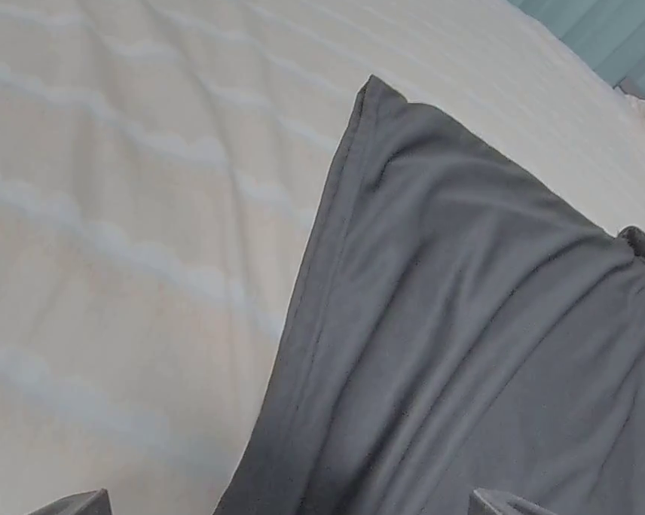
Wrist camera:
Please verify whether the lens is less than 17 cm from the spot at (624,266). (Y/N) N
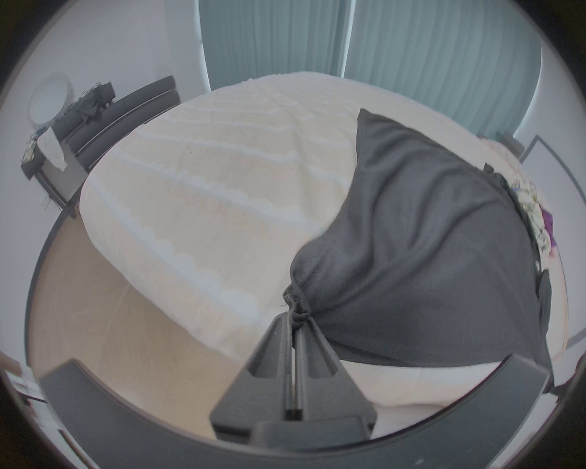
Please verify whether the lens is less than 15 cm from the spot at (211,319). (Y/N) Y
